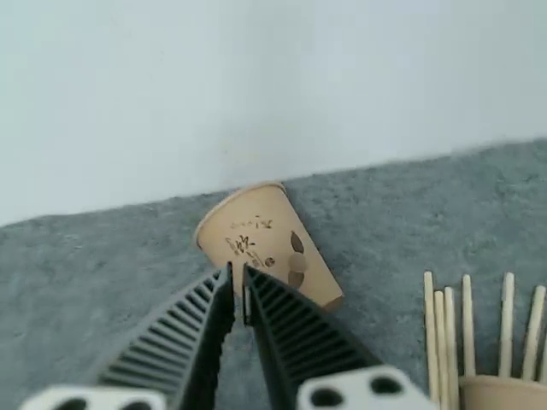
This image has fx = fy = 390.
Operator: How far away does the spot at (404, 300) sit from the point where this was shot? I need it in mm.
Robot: I'd say 243 mm.
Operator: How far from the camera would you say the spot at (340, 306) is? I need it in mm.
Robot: Approximately 235 mm.
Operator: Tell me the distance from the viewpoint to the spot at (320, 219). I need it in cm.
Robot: That's 26.6 cm.
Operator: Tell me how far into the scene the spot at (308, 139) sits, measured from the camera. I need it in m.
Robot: Its depth is about 0.296 m.
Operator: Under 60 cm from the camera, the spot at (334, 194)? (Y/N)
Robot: Y.
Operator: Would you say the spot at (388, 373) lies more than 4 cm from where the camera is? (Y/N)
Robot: Y.
